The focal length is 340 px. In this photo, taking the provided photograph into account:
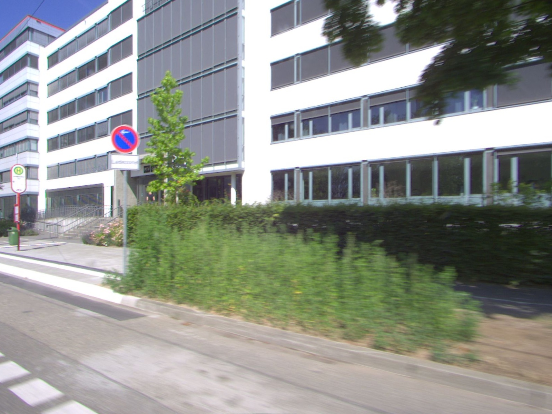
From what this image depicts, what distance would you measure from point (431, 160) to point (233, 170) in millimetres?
11309

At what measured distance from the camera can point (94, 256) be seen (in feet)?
40.0

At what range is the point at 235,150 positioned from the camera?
2174 centimetres

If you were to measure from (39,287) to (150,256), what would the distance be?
3.23 m

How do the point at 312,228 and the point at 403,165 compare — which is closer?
the point at 312,228

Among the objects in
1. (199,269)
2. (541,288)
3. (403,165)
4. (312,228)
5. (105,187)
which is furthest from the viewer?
(105,187)

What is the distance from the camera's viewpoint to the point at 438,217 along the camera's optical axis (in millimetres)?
7785

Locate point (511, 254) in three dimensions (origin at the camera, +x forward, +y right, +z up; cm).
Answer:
(703, 474, -92)

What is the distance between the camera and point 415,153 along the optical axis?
15.7m

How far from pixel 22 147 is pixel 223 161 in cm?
3227

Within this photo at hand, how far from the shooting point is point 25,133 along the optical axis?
3802 cm

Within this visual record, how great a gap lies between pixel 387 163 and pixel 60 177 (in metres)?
35.5

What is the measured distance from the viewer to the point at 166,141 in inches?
645

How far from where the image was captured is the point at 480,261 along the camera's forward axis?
24.2 feet

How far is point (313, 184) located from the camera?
87.5ft

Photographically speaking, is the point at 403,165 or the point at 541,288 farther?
the point at 403,165

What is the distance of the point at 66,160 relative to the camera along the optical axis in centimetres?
3589

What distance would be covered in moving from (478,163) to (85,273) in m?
14.9

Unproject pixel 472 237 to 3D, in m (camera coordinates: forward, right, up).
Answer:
(7.41, 4.17, -0.64)

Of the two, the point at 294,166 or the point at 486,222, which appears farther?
the point at 294,166

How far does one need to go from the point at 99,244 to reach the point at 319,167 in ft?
38.6

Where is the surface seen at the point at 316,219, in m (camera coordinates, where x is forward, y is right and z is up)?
(9.52, 1.13, -0.34)

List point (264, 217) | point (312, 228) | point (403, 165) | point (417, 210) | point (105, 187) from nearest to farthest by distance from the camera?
point (417, 210) < point (312, 228) < point (264, 217) < point (403, 165) < point (105, 187)
